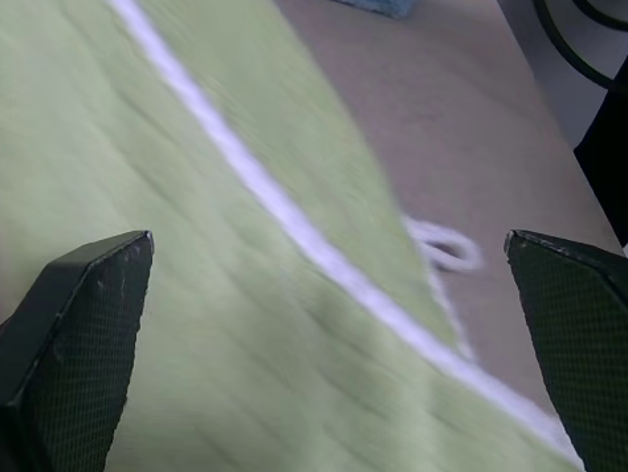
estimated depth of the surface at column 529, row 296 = 3.9 inches.
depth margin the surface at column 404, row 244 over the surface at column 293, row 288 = 1.8 inches.
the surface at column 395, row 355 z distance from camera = 6.5 inches.
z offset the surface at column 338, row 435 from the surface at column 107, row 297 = 2.5 inches.
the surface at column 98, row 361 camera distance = 2.9 inches.
